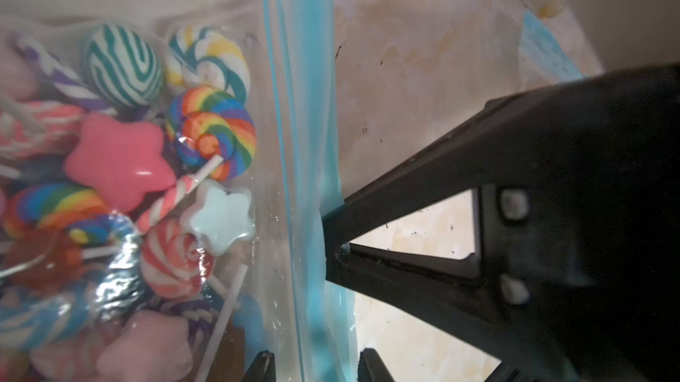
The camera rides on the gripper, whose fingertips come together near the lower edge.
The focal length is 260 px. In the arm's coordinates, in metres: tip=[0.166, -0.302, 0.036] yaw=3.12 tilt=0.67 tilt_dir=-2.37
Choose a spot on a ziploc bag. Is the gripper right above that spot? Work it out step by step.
Ziploc bag: pixel (122, 197)
Going straight down, the gripper lands at: (288, 343)
Gap right in the image ≈ -0.057 m
Gap up in the image ≈ 0.057 m
Image right, in the arm's axes = (cos(yaw), sin(yaw)) = (cos(3.12), sin(3.12)) = (-1.000, 0.022)
Image up, in the arm's axes = (-sin(yaw), cos(yaw)) = (-0.022, -1.000)
Move = gap right × image right + gap up × image up = -0.057 × (-1.000, 0.022) + 0.057 × (-0.022, -1.000) = (0.056, -0.058) m
Goal = tip + move = (0.166, -0.302) + (0.056, -0.058) = (0.222, -0.360) m
Length of the move = √(0.056² + (-0.058)²) = 0.081 m
Lined up (within 0.02 m)? 0.081 ≥ 0.02, so no
